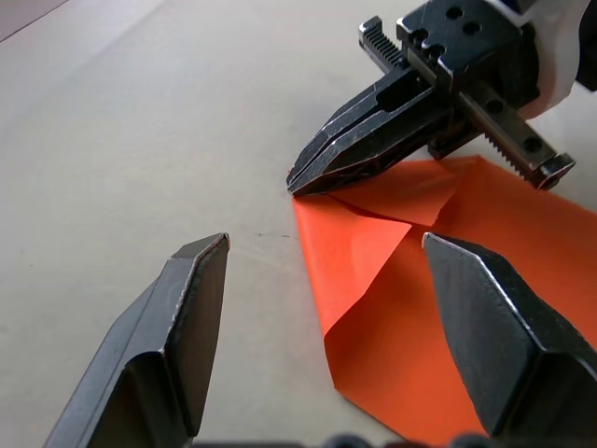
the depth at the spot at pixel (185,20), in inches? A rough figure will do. About 10 in.
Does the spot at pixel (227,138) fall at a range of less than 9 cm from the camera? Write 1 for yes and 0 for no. 0
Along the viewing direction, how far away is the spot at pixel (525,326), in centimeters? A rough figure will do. The depth is 6 cm.
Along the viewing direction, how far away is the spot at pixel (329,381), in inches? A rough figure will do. Somewhere near 5 in.
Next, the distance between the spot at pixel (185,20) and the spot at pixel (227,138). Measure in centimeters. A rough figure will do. approx 13 cm
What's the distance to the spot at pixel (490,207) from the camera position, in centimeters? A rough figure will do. Around 17 cm.
